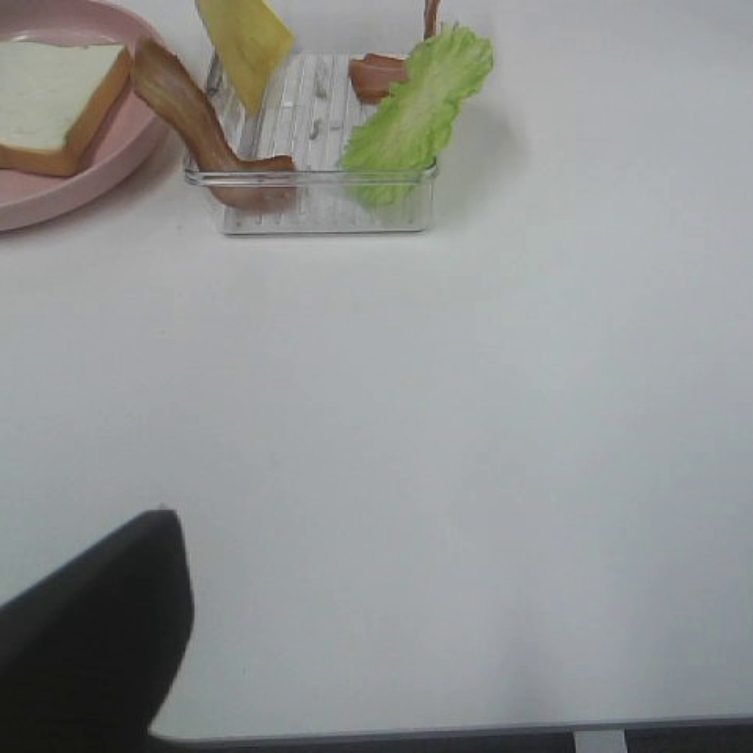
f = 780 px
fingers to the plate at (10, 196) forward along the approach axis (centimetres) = 36
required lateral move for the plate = left
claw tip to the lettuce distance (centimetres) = 35
